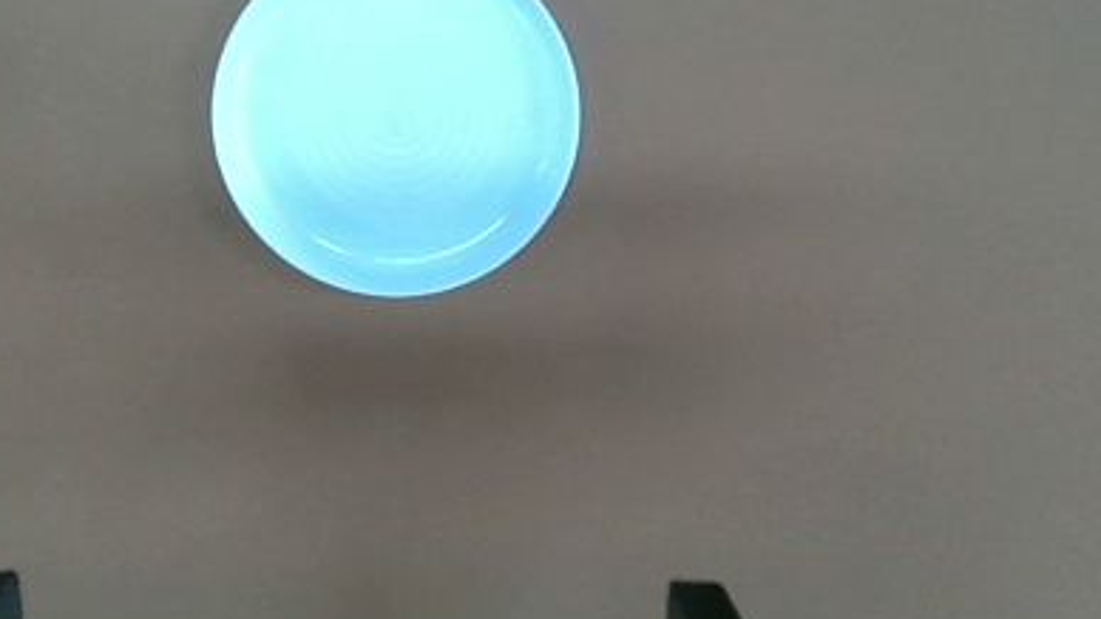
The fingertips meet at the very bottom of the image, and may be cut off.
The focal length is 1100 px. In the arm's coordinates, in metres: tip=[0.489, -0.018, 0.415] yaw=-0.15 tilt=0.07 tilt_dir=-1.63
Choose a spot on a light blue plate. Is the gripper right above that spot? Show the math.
Light blue plate: pixel (398, 86)
Spot straight below the gripper: (393, 170)
Offset right in the picture: about 0.004 m
Offset up in the picture: about 0.043 m
Picture right, in the arm's axes = (cos(yaw), sin(yaw)) = (cos(-0.15), sin(-0.15)) = (0.989, -0.149)
Picture up, in the arm's axes = (-sin(yaw), cos(yaw)) = (0.149, 0.989)
Move = offset right * picture right + offset up * picture up = 0.004 * (0.989, -0.149) + 0.043 * (0.149, 0.989) = (0.010, 0.042) m
New position = tip + move = (0.489, -0.018) + (0.010, 0.042) = (0.499, 0.024) m
Length of the move = sqrt(0.010^2 + 0.042^2) = 0.043 m
Lined up (within 0.02 m)? 0.043 >= 0.02, so no
